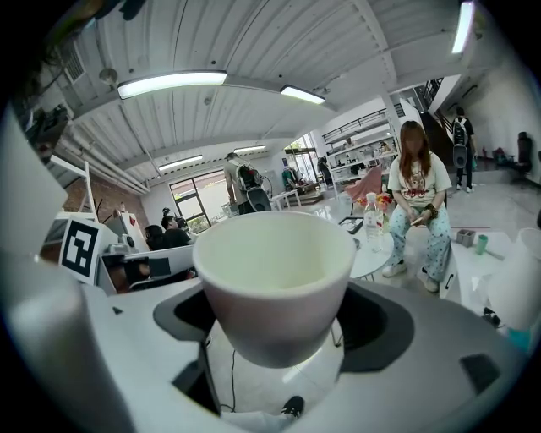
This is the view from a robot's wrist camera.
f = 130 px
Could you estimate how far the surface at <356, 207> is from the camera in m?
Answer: 2.68
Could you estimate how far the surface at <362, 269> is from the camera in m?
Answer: 0.37
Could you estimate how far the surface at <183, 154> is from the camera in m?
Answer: 3.03
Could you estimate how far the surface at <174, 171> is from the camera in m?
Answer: 3.81
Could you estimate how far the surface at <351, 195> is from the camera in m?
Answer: 2.29
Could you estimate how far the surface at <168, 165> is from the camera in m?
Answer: 2.52
